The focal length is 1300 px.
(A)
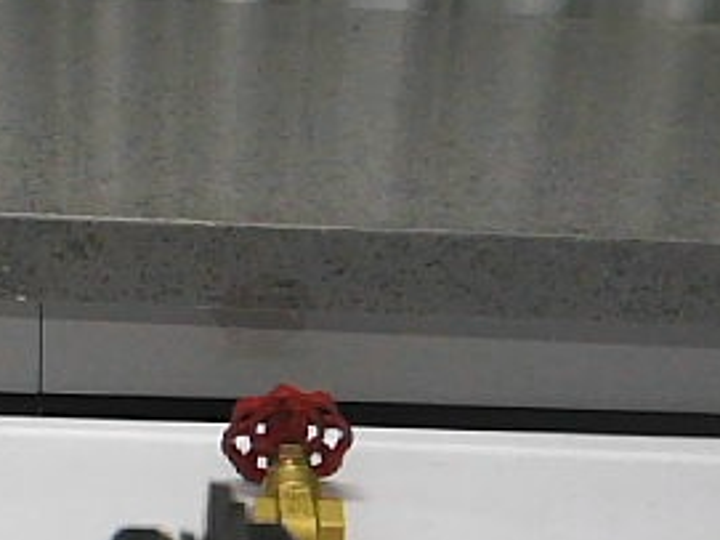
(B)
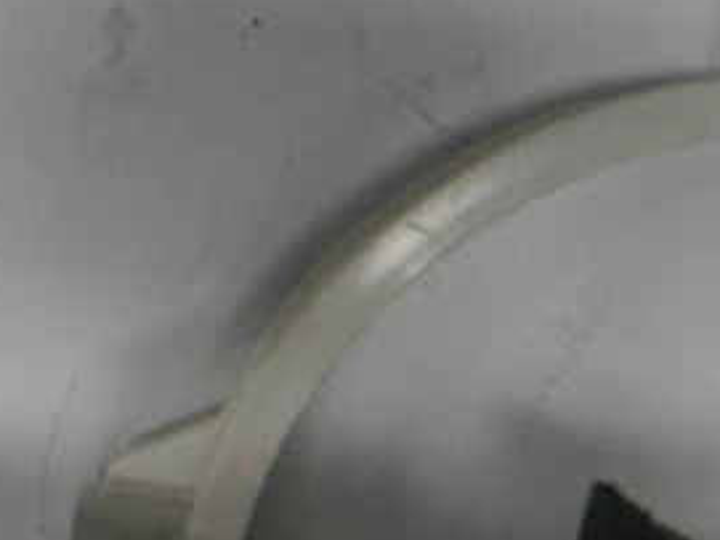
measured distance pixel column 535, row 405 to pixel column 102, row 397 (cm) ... 5.0
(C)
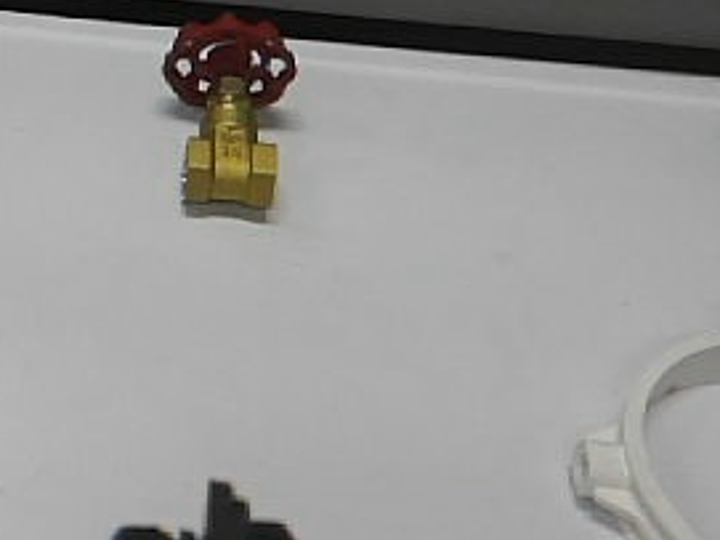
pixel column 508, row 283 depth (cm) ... 49.5
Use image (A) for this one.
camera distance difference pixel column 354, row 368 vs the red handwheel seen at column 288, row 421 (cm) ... 7.9
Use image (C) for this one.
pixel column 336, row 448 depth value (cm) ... 42.0
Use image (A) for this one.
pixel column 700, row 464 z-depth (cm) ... 59.7
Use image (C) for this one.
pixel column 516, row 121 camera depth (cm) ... 56.9
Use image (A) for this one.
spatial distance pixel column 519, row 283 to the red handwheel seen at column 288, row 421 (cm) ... 12.7
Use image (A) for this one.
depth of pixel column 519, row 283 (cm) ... 58.2
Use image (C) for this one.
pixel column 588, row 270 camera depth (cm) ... 50.8
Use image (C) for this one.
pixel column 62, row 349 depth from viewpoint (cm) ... 42.6
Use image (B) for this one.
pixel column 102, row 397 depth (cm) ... 14.8
